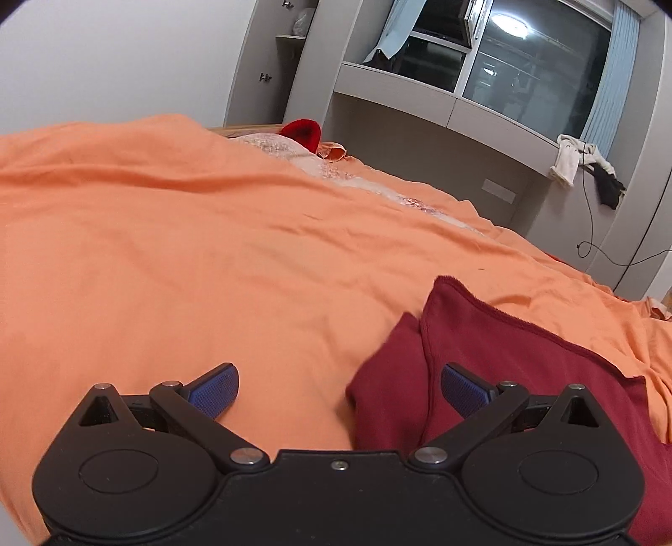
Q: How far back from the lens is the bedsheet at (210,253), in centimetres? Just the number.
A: 28.3
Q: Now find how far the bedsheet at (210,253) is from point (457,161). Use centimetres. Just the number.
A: 221.3
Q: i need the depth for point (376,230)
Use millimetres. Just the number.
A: 456
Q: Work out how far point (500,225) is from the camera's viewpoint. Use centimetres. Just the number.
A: 211.4
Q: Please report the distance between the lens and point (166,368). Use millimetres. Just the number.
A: 142
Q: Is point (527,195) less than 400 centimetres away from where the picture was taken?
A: yes
